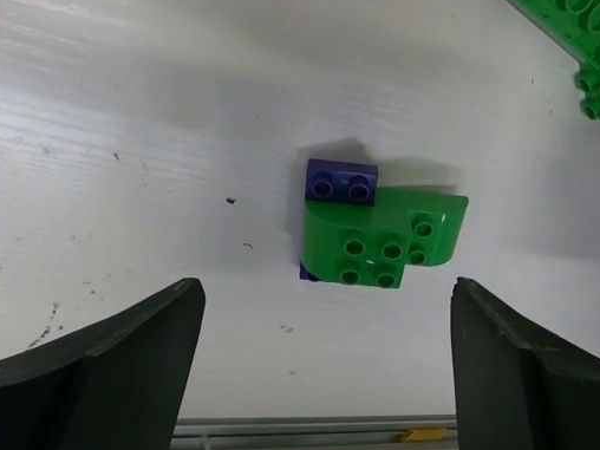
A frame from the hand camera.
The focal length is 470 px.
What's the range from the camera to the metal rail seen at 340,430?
About 33.8 centimetres.
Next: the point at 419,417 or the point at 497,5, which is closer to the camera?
The point at 497,5.
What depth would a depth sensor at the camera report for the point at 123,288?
About 23.0 centimetres.
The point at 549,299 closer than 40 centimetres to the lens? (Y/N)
Y.
